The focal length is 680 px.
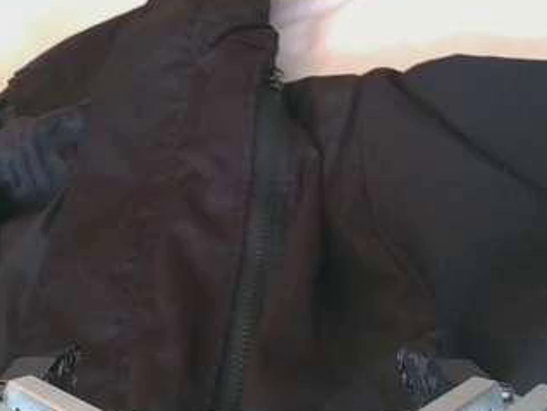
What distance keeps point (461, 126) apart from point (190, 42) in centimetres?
20.1

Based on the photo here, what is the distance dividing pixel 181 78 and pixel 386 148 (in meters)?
0.157

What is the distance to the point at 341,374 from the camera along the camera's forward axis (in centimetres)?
29.4

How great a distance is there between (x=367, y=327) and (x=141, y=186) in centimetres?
17.8

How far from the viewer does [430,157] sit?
1.160ft

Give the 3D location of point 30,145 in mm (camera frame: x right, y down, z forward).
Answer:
(-165, -41, 444)

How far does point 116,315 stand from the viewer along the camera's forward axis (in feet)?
1.175

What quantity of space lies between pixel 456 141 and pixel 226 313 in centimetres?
14.7

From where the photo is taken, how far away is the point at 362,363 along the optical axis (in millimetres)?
296

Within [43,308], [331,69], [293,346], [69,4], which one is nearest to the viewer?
[293,346]

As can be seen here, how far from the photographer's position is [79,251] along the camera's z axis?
398mm

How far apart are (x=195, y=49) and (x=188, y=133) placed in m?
0.071

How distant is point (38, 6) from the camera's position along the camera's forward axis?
67.6 centimetres

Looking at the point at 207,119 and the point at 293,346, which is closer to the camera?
the point at 293,346

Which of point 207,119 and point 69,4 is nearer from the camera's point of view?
point 207,119

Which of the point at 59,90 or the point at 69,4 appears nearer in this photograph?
the point at 59,90

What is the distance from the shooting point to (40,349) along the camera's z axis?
0.358 metres

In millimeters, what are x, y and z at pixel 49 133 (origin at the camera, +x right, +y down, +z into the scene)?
(-153, -49, 446)

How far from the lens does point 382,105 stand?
0.381 meters

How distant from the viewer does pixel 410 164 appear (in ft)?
1.163

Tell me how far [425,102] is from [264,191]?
102mm

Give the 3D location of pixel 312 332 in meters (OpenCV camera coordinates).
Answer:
(0.017, 0.058, 0.308)

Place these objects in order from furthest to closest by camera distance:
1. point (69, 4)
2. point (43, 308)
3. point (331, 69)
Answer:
point (69, 4) → point (331, 69) → point (43, 308)
